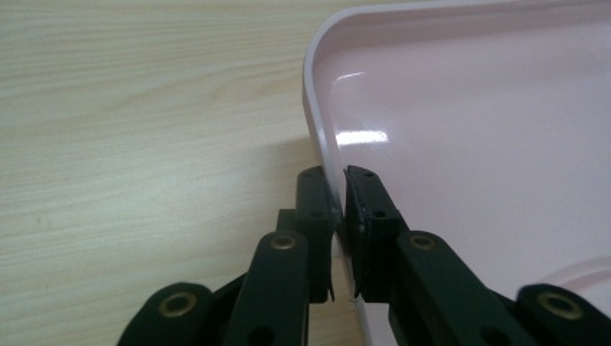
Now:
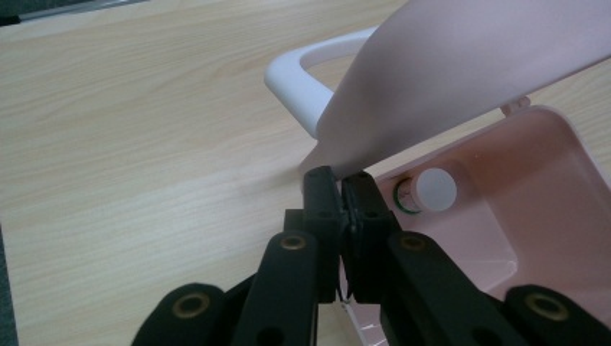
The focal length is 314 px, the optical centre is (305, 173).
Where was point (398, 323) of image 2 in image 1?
on the gripper
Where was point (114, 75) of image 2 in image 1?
[45, 70]
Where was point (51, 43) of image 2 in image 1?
out of view
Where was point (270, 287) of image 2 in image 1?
on the gripper
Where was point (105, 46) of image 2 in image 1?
[36, 16]
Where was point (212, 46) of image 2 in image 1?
[216, 48]
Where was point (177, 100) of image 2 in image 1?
[148, 129]
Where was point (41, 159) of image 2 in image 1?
out of view
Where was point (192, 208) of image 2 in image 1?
hidden
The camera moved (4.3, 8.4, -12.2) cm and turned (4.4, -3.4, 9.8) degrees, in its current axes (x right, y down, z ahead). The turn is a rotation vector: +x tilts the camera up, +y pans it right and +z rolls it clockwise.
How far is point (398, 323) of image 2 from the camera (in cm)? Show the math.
In image 1: it moves with the camera, so can't triangulate
Estimated depth ≈ 7.0 cm
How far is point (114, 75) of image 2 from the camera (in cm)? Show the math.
In image 1: (45, 70)
Lens distortion: small
With the camera's turn undone = (45, 70) rotated by (-4.4, 3.4, -9.8) degrees = (68, 141)
Shift in y = 141 - 75 = 66 px
Pixels from centre = 141 - 173 = -32 px
Depth = (focal length × move down - pixels from centre × move ahead) / shift = (314 × 8.4 - (-32) × (-12.2)) / 66 = (2637.6 - 390.4) / 66 = 2247.2 / 66 = 34.0 cm
